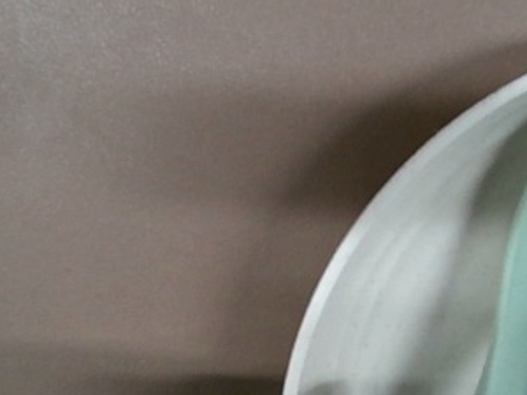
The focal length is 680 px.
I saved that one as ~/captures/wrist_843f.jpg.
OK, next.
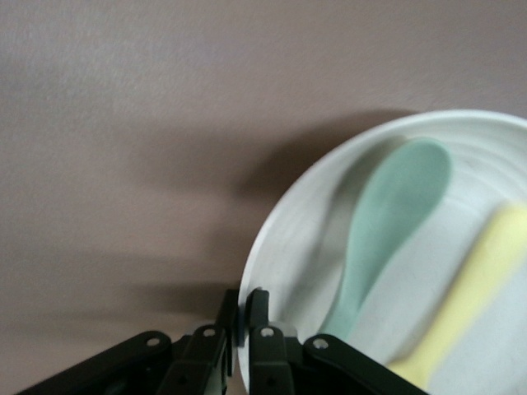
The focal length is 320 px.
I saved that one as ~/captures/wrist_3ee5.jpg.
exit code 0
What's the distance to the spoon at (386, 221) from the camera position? around 0.162 meters
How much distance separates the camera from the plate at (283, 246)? around 0.159 meters
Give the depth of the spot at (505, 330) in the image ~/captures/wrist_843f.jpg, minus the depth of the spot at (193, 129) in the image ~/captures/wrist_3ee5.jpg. 0.022 meters
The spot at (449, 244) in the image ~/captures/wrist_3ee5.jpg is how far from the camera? around 0.174 meters
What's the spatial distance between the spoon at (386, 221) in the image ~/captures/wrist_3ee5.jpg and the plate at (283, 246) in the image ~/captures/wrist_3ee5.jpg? around 0.055 meters
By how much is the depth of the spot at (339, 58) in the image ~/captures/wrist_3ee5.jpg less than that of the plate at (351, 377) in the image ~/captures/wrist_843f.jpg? 0.033 meters
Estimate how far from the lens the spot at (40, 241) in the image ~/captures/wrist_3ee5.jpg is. around 0.146 meters
